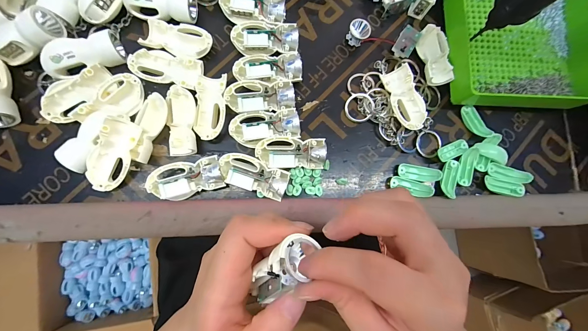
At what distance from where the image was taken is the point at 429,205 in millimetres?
265

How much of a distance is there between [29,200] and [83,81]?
0.12 meters

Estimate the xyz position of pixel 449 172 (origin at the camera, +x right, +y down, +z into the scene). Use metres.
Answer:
(0.163, 0.007, 0.274)

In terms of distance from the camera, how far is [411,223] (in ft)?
0.39

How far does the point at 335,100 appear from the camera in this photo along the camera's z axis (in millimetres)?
279

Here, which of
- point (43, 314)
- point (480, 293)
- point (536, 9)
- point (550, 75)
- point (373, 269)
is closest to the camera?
point (373, 269)

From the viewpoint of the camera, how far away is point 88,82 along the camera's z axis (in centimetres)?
24.5

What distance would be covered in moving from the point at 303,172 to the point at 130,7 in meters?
0.23

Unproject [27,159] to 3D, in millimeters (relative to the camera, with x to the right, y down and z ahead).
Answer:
(-249, -5, 244)

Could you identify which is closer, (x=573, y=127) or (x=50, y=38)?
(x=50, y=38)

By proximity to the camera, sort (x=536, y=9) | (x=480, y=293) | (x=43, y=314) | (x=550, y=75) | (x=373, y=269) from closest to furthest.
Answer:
(x=373, y=269) < (x=536, y=9) < (x=550, y=75) < (x=43, y=314) < (x=480, y=293)

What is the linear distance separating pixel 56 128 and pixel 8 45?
76 mm

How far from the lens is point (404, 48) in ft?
0.90

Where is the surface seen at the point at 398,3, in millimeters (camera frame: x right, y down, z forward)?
(114, -176, 284)

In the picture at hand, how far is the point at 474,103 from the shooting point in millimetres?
285

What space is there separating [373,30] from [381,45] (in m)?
0.02

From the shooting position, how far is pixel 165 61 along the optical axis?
0.864 ft

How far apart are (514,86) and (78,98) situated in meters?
0.44

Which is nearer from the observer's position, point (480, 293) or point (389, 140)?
point (389, 140)

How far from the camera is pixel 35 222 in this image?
8.92 inches

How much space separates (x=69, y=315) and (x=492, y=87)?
1.12 metres

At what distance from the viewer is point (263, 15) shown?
271 mm

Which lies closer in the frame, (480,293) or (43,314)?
(43,314)
